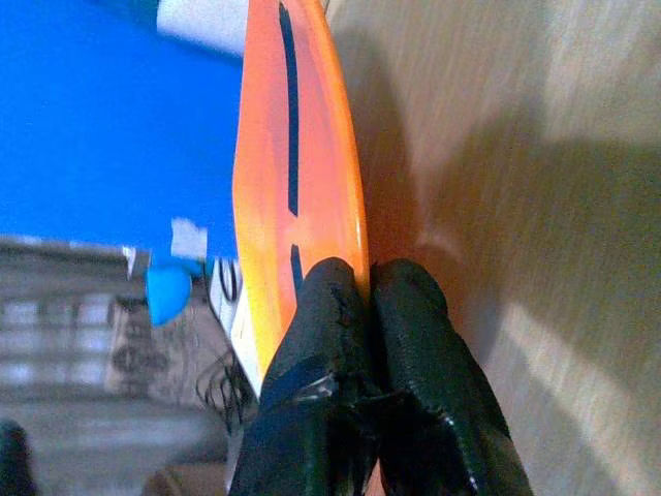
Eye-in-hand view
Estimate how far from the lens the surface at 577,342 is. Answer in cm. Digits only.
8.5
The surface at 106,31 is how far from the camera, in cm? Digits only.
30.9
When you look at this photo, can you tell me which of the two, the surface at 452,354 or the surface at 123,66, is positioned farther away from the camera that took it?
surface at 123,66
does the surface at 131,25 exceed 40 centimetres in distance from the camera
No
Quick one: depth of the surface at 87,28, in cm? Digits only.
30.4
